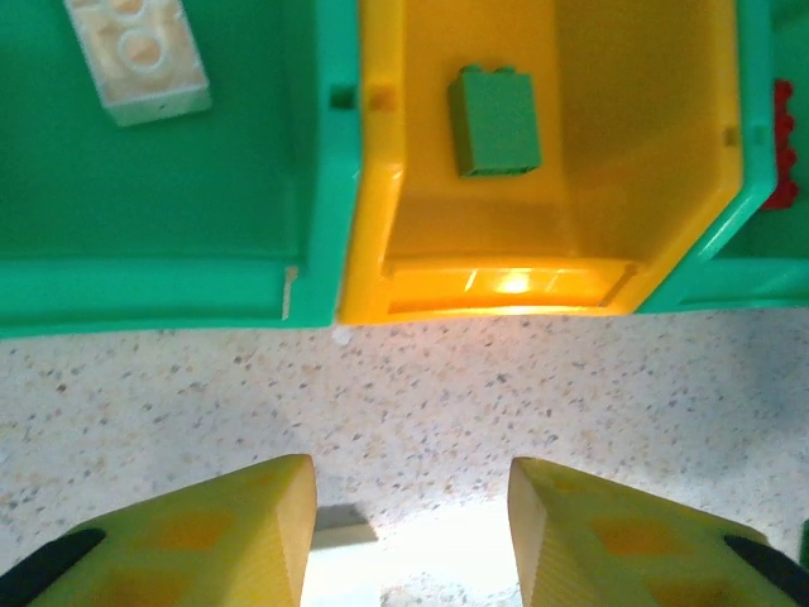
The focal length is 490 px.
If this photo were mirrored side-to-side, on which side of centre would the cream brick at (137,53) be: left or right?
right
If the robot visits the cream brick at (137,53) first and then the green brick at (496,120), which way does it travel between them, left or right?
right
